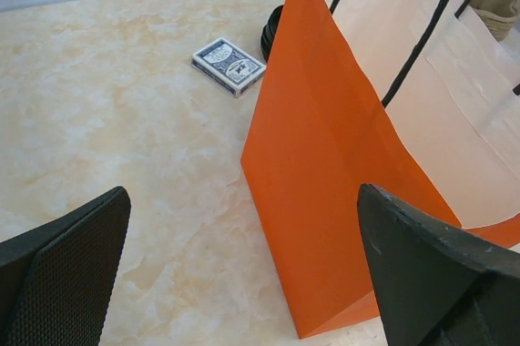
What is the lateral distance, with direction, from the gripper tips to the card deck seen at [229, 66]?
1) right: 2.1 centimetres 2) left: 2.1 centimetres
2
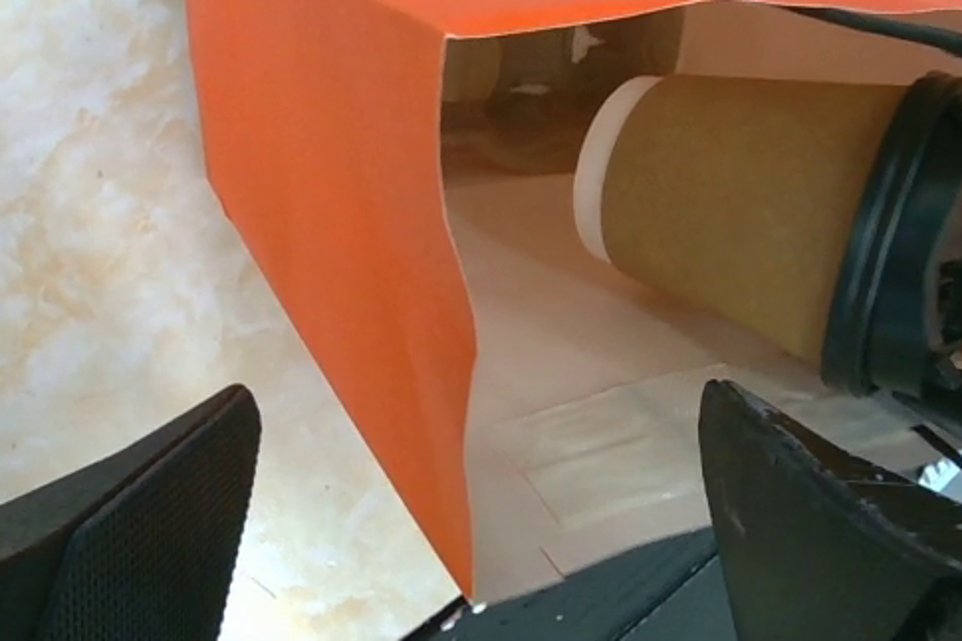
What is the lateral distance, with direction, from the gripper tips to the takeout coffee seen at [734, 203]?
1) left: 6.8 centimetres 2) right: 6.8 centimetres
2
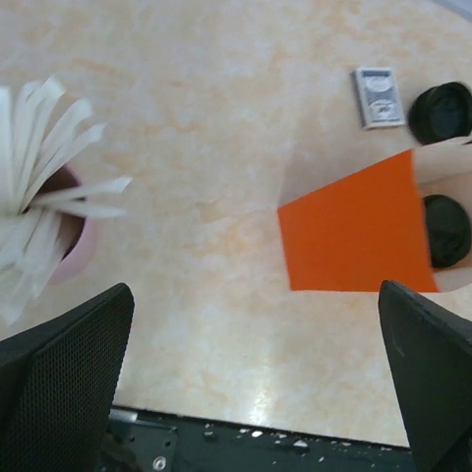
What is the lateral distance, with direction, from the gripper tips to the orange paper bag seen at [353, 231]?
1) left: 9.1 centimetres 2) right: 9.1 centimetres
2
